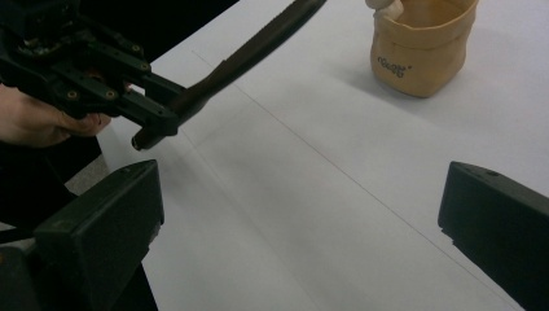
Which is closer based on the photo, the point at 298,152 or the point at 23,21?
the point at 23,21

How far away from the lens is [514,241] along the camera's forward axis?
0.07m

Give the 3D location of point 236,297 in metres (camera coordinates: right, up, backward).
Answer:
(-0.030, -0.114, -0.226)

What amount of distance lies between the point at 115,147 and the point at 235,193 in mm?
213

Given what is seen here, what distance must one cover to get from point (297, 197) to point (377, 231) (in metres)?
0.07

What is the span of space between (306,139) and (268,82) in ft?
0.37

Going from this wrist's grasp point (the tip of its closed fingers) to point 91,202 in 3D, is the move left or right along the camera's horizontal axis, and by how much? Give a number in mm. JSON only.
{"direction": "left", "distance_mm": 50}

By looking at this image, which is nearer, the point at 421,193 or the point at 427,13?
the point at 421,193

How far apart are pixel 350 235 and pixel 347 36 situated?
0.854 feet

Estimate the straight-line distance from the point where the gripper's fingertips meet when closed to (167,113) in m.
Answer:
0.12

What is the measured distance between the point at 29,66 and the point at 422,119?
12.19 inches

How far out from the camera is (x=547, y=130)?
0.22 m

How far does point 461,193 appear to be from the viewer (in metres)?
0.08

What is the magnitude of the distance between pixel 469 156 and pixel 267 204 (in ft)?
0.57

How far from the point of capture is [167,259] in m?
0.27

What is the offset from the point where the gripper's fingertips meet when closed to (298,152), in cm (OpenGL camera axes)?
(1.6, 0.9, -17.4)

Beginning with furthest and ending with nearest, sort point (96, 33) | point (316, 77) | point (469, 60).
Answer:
point (316, 77), point (469, 60), point (96, 33)

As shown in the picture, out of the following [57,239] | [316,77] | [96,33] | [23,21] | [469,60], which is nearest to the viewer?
[57,239]

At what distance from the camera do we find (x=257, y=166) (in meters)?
0.29

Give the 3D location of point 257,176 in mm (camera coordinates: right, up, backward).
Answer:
(-17, -22, -286)

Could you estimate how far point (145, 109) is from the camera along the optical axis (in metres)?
0.19

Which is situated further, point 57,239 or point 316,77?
point 316,77

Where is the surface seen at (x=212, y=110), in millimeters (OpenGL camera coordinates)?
(-79, 58, -367)

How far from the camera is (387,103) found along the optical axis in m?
0.28

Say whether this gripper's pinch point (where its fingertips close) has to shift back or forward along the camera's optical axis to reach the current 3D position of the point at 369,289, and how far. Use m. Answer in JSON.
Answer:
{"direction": "forward", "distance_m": 0.086}

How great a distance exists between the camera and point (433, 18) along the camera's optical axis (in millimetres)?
267

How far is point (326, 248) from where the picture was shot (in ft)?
0.74
